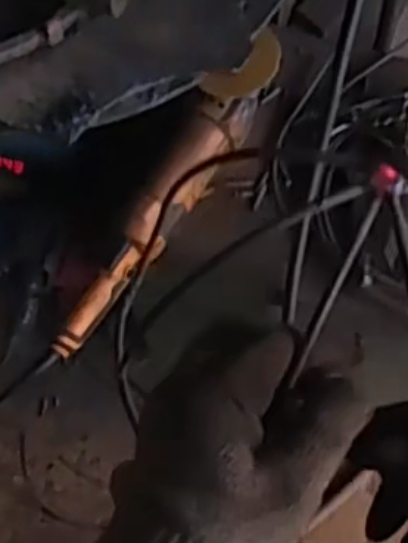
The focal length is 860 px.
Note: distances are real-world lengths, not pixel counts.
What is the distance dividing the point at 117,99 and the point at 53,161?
0.424 meters

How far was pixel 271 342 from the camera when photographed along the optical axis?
0.366 metres

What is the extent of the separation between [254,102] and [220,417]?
629mm

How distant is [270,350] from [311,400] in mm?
28

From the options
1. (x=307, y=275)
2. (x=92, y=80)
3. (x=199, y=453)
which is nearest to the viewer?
(x=199, y=453)

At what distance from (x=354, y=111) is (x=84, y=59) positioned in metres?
0.405

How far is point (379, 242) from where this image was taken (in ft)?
2.823

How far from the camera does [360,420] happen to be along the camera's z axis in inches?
14.48

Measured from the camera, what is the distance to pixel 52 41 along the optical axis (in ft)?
2.008

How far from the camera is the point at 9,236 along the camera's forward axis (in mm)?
1066

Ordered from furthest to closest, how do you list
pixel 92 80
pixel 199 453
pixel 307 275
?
pixel 307 275
pixel 92 80
pixel 199 453

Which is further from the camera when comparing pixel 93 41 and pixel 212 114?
pixel 212 114

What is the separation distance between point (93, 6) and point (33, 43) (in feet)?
0.166

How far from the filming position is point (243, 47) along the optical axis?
1.984 ft

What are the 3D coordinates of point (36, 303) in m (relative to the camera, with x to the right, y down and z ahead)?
(-0.214, 0.041, 1.095)

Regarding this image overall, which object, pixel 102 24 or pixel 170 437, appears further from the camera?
pixel 102 24

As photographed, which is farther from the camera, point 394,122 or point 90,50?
point 394,122

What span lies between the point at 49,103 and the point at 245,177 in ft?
1.257

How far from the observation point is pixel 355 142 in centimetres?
90.8

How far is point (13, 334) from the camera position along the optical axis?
3.568 feet

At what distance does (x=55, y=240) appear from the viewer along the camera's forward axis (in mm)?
1065

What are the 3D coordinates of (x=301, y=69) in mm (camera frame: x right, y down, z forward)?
(111, -229, 990)

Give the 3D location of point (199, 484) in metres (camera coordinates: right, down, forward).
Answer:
(-0.002, 0.084, 0.337)
